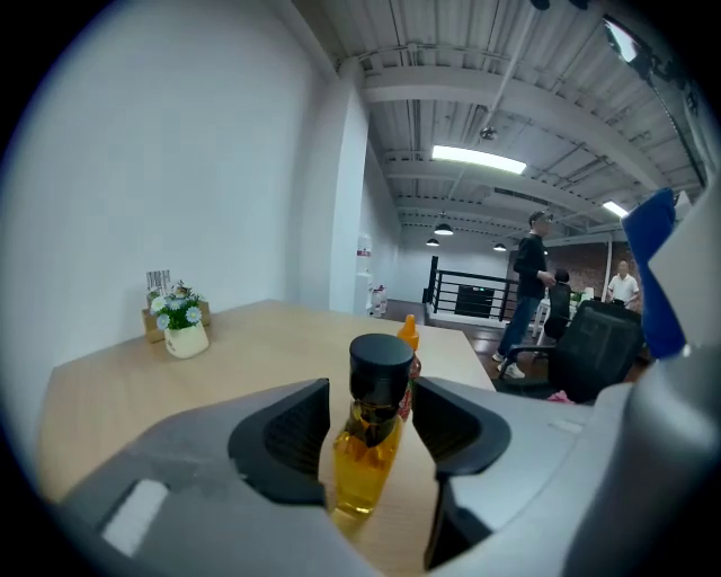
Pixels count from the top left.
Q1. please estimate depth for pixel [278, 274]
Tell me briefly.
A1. 0.95 m.

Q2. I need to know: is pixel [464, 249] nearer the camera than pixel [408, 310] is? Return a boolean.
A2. False

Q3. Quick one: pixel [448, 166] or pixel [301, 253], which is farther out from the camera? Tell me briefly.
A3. Probably pixel [448, 166].

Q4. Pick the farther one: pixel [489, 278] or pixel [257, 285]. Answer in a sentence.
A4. Pixel [489, 278] is more distant.

